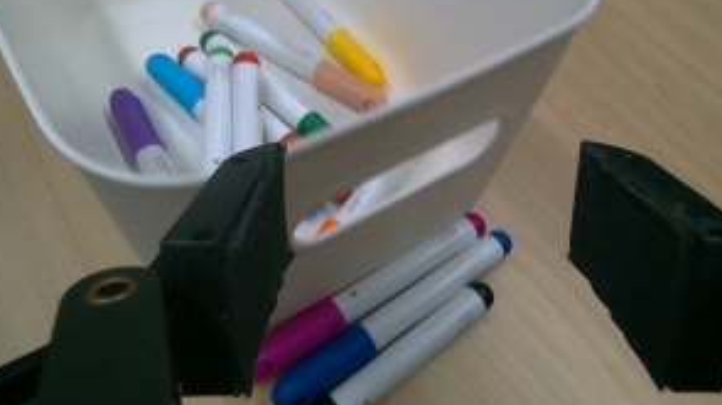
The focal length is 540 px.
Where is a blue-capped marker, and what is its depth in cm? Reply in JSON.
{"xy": [315, 376], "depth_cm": 21.9}
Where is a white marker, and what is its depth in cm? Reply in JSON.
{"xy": [408, 349], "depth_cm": 23.1}
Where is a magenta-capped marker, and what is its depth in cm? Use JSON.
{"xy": [141, 138], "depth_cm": 26.7}
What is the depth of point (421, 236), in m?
0.250
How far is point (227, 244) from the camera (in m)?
0.068
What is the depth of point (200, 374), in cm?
7.0
